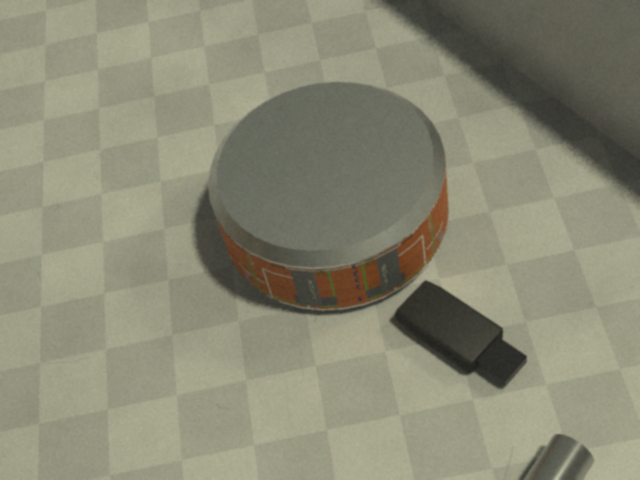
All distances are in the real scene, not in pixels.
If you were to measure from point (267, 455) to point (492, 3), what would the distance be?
0.20m

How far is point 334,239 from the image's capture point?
33.2cm

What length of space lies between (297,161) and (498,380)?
0.10m

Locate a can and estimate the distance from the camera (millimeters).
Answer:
(331,194), 343 millimeters

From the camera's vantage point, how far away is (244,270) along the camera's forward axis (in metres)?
0.36

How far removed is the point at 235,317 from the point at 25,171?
0.12 meters

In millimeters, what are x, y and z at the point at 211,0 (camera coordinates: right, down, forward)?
(-51, -111, 466)

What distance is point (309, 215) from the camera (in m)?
0.34

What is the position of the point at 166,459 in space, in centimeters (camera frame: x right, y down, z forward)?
(-5.1, 7.3, 33.2)

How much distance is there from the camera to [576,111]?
39.4 cm

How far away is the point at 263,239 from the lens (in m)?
0.34

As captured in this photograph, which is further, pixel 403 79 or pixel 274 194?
pixel 403 79

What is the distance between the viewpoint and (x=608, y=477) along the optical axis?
307 millimetres

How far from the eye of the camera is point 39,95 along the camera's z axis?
0.45 metres

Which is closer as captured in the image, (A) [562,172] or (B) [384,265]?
(B) [384,265]

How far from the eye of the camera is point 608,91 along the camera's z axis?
0.37 meters

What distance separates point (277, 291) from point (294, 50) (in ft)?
0.44

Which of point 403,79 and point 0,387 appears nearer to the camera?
point 0,387
